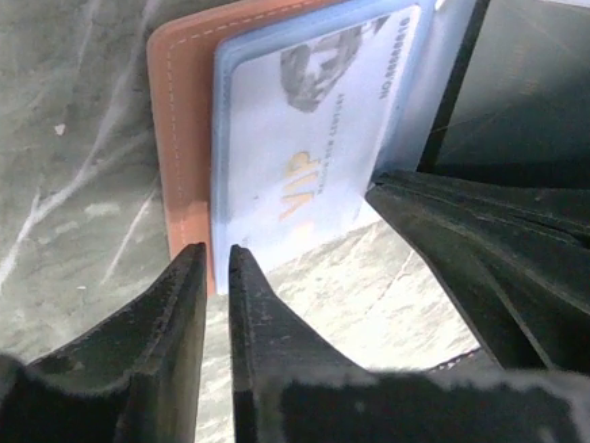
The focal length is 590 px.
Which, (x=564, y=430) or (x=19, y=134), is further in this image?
(x=19, y=134)

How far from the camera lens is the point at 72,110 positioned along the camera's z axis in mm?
120

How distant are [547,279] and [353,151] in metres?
0.06

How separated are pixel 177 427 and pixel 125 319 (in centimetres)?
2.5

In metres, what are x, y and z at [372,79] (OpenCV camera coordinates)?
(0.020, -0.037, 0.152)

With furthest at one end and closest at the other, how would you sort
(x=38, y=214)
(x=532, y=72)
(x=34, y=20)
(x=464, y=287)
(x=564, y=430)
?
1. (x=464, y=287)
2. (x=532, y=72)
3. (x=38, y=214)
4. (x=34, y=20)
5. (x=564, y=430)

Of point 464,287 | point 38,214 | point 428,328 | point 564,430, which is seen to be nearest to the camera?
point 564,430

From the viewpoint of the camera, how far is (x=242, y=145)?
14.1 cm

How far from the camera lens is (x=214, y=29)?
12.0cm

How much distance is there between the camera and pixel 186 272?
12.0 cm

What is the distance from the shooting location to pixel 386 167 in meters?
0.19

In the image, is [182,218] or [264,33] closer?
[264,33]

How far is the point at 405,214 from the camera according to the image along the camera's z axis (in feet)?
0.61

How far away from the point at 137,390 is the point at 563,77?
0.14 metres

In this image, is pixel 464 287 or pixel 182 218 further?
pixel 464 287

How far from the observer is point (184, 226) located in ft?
0.54

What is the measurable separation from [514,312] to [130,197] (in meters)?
0.11

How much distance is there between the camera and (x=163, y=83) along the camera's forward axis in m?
0.12

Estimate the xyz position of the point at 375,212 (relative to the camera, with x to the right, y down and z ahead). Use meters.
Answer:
(0.028, -0.004, 0.214)

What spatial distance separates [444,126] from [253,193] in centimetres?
6.2

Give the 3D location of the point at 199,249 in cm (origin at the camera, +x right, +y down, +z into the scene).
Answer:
(-2.4, 0.7, 14.6)

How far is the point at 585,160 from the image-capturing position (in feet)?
0.59

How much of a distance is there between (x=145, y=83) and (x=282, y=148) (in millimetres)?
40
